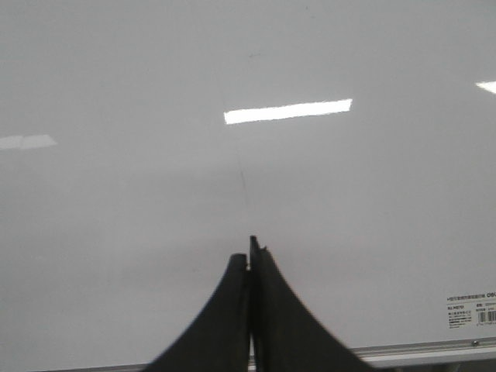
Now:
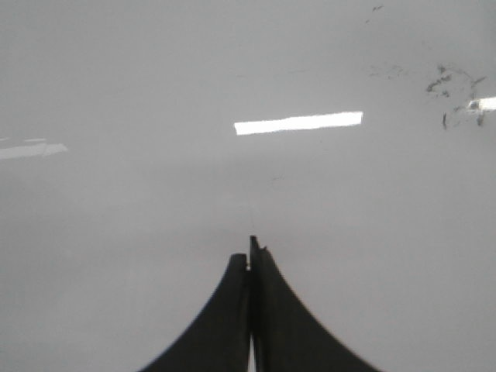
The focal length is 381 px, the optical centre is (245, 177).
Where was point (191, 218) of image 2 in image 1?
[149, 108]
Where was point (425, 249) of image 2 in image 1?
[426, 136]
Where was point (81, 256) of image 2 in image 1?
[20, 157]
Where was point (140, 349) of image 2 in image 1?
[95, 270]
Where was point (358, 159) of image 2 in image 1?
[346, 26]
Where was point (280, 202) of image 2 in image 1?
[254, 84]
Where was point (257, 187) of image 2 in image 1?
[227, 65]
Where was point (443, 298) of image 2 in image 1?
[447, 195]
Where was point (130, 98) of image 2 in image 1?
out of view
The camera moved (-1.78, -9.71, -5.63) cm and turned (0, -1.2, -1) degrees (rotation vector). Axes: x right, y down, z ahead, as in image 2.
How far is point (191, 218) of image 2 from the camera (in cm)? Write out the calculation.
In image 1: (149, 108)
Lens distortion: small
Corrected for the turn = (149, 108) rotated by (0, 1.2, 1) degrees = (159, 107)
Shift in y = 107 - 218 = -111 px
Pixels from centre = 107 - 177 = -70 px
Depth = (focal length · move down - pixels from centre · move ahead) / shift = (381 · (-9.71) - (-70) · (-5.63)) / (-111) = (-3699.51 - 394.1) / (-111) = -4093.61 / (-111) = 36.9 cm
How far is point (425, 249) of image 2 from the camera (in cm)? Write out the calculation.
In image 1: (426, 136)
Lens distortion: small
Corrected for the turn = (426, 136) rotated by (0, 1.2, 1) degrees = (437, 139)
Shift in y = 139 - 249 = -110 px
Pixels from centre = 139 - 177 = -38 px
Depth = (focal length · move down - pixels from centre · move ahead) / shift = (381 · (-9.71) - (-38) · (-5.63)) / (-110) = (-3699.51 - 213.94) / (-110) = -3913.45 / (-110) = 35.6 cm
